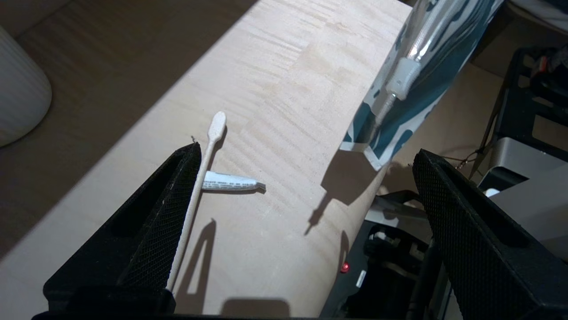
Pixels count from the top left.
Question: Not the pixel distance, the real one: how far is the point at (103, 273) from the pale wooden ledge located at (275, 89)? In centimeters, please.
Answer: 23.0 centimetres

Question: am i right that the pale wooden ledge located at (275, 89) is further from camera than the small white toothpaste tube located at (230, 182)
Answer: Yes

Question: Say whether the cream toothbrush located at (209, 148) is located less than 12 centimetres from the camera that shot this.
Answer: No

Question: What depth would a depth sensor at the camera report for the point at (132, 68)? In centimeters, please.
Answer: 26.5 centimetres

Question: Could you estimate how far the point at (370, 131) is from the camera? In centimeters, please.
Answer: 14.8 centimetres

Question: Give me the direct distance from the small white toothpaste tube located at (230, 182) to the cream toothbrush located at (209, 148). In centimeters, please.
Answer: 3.2 centimetres

